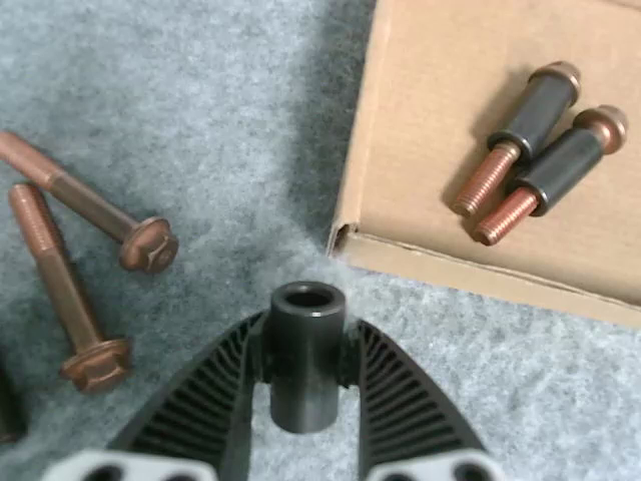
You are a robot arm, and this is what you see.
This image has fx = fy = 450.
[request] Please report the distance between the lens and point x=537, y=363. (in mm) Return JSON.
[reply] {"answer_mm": 159}
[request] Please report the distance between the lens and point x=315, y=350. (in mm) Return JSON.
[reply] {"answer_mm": 112}
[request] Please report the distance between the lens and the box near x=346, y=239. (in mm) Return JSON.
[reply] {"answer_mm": 131}
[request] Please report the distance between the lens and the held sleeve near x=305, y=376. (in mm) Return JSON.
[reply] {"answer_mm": 115}
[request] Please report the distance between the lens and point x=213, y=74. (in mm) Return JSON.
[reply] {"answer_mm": 177}
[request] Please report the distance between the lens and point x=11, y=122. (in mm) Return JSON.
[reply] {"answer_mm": 162}
